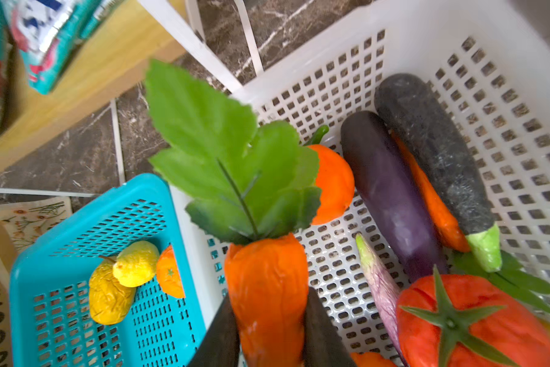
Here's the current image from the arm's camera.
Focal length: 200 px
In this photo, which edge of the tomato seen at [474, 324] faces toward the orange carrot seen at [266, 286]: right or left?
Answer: left
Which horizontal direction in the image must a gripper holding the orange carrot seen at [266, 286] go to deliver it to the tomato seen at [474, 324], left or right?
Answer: right
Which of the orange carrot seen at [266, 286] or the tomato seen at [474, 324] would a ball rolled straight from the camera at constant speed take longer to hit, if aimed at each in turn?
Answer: the tomato
